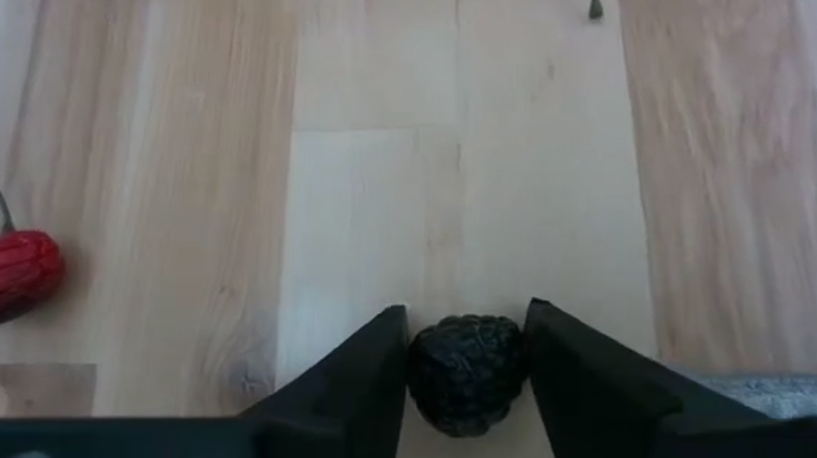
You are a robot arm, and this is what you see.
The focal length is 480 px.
> The stem, left or right of the fingertips, and how much? Tell me briefly.
My estimate is 0.119 m to the left.
> How far forward of the tool tip is the stem, along the tool axis? Tell me briefly.
I'd say 0.022 m.
> Euclidean distance, fingertips → the dark berry? Tell me briefly.
0.019 m in a straight line.
> which way in the cam pic up or down so the jaws face the stem
Tell me briefly.
Up, in the image.
